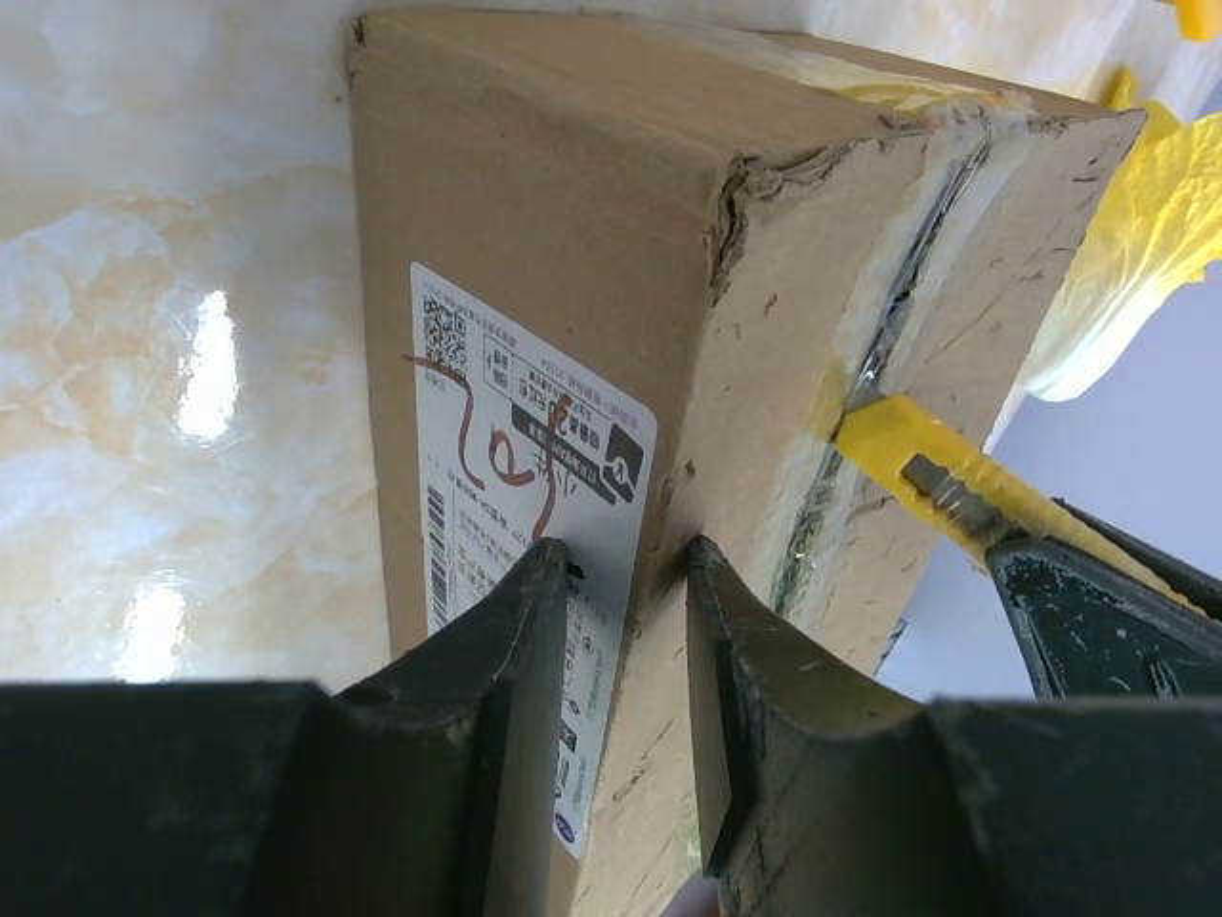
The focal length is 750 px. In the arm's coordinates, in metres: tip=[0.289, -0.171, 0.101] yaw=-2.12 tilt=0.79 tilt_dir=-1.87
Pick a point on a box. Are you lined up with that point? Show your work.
Box: pixel (642, 247)
Spot straight below the gripper: (625, 555)
Offset right in the picture: about -0.001 m
Offset up in the picture: about 0.067 m
Picture right, in the arm's axes = (cos(yaw), sin(yaw)) = (cos(-2.12), sin(-2.12)) = (-0.522, -0.853)
Picture up, in the arm's axes = (-sin(yaw), cos(yaw)) = (0.853, -0.522)
Move = offset right * picture right + offset up * picture up = -0.001 * (-0.522, -0.853) + 0.067 * (0.853, -0.522) = (0.058, -0.034) m
Target = tip + move = (0.289, -0.171) + (0.058, -0.034) = (0.347, -0.205) m
Length of the move = sqrt(0.058^2 + (-0.034)^2) = 0.067 m
Lined up (within 0.02 m)? 0.067 >= 0.02, so no
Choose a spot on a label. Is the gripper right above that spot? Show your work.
Label: pixel (537, 449)
Spot straight below the gripper: (625, 555)
Offset right in the picture: about -0.008 m
Offset up in the picture: about 0.023 m
Picture right, in the arm's axes = (cos(yaw), sin(yaw)) = (cos(-2.12), sin(-2.12)) = (-0.522, -0.853)
Picture up, in the arm's axes = (-sin(yaw), cos(yaw)) = (0.853, -0.522)
Move = offset right * picture right + offset up * picture up = -0.008 * (-0.522, -0.853) + 0.023 * (0.853, -0.522) = (0.024, -0.005) m
Target = tip + move = (0.289, -0.171) + (0.024, -0.005) = (0.313, -0.176) m
Length of the move = sqrt(0.024^2 + (-0.005)^2) = 0.025 m
Lined up (within 0.02 m)? 0.025 >= 0.02, so no
